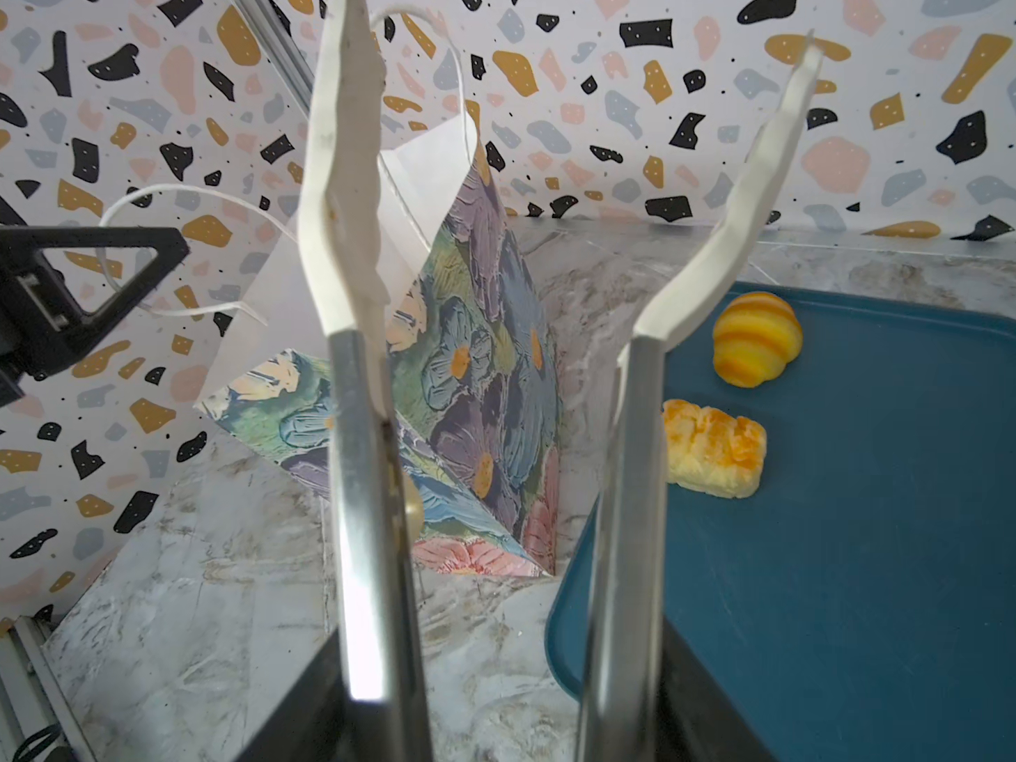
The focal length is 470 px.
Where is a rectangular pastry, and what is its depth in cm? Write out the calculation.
Pixel: (713, 457)
Opposite edges: (700, 491), (719, 410)
Size in the image = sqrt((719 - 700)**2 + (491 - 410)**2) = 83 px
Actual size ~ 6.0 cm
Depth = focal length * actual size / size in the image = 470 * 6.0 / 83 = 34.0 cm
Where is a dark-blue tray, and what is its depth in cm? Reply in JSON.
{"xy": [894, 592], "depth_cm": 29.9}
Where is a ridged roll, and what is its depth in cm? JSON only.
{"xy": [756, 338], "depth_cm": 39.6}
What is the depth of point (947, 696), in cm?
26.6
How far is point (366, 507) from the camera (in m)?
0.071
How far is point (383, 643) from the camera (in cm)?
6.6
